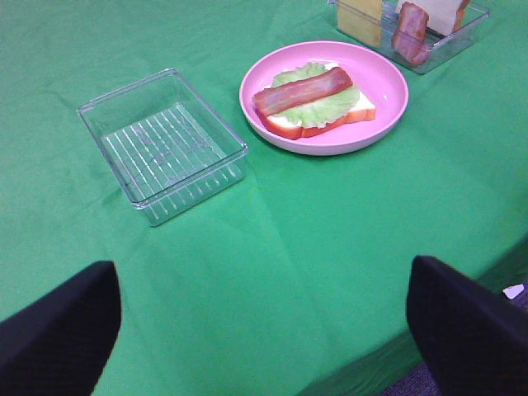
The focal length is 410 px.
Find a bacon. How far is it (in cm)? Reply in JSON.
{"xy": [270, 101], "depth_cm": 51.4}
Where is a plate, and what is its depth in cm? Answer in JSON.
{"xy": [373, 73], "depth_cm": 55.7}
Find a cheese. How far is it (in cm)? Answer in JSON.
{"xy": [364, 28], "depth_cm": 61.1}
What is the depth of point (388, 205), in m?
0.434
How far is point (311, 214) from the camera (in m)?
0.433
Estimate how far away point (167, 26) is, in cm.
71.0
